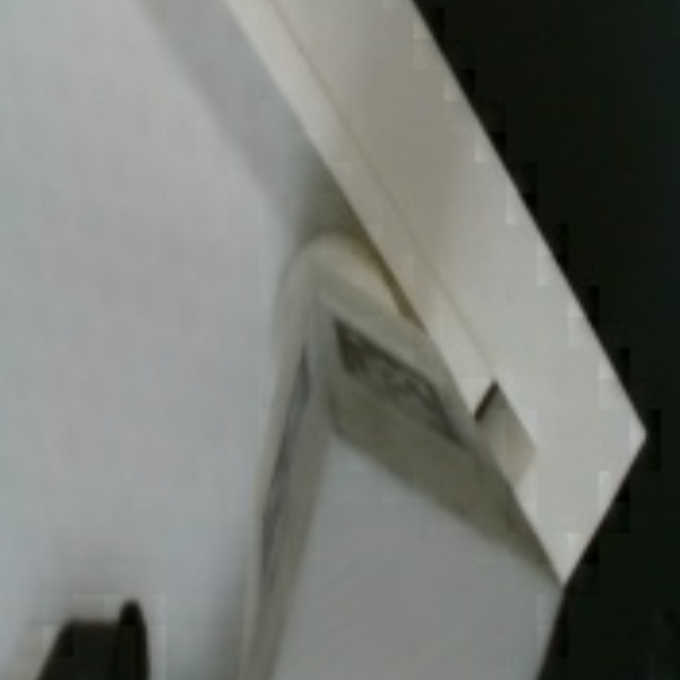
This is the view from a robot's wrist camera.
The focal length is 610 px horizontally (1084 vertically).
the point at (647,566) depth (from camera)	7.4 inches
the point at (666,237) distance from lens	6.8 inches
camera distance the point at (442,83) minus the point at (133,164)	-1.0 inches
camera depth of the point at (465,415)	4.2 inches
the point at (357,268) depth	5.9 inches
